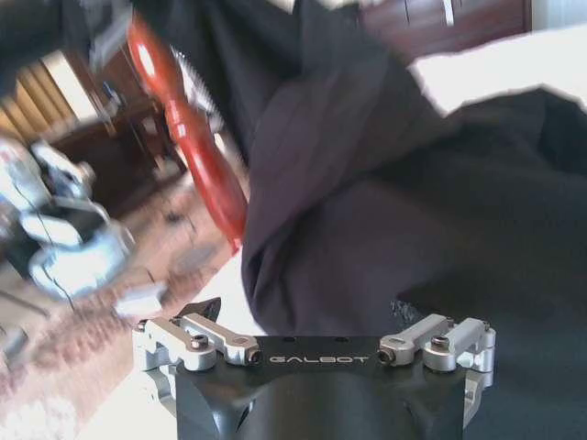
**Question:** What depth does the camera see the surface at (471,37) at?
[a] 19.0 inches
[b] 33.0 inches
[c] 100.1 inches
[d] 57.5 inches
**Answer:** [c]

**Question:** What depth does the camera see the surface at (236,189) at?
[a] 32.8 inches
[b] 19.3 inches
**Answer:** [a]

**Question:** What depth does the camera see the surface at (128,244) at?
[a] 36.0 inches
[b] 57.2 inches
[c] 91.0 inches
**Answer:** [c]

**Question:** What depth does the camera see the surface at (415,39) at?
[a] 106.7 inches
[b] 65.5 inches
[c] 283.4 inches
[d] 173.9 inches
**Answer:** [a]

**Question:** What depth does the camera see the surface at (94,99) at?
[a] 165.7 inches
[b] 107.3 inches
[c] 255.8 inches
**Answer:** [a]

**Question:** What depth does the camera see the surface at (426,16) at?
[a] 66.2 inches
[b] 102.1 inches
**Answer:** [b]

